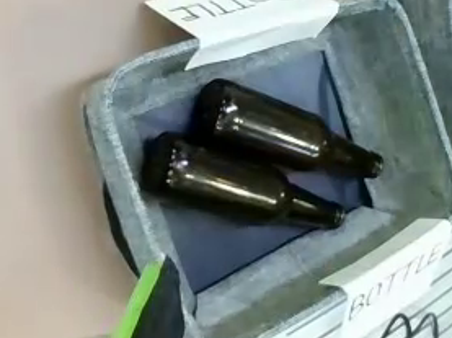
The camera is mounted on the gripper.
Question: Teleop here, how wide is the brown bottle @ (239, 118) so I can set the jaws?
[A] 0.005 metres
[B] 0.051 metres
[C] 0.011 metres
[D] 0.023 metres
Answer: B

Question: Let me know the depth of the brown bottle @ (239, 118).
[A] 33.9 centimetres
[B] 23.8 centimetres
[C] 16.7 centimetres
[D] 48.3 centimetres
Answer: D

